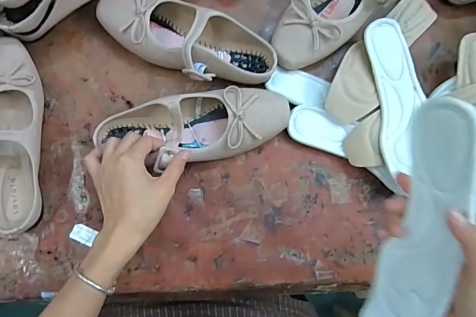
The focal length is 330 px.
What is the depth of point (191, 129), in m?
0.381
